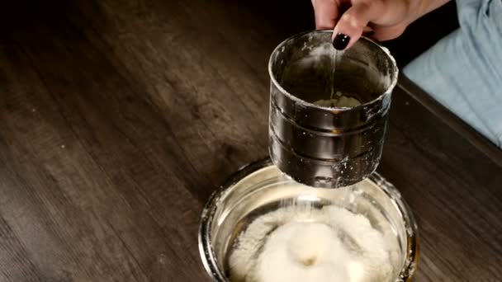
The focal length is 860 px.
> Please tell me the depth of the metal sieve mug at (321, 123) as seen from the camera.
62.1 cm
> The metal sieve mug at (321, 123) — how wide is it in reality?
9.1 cm
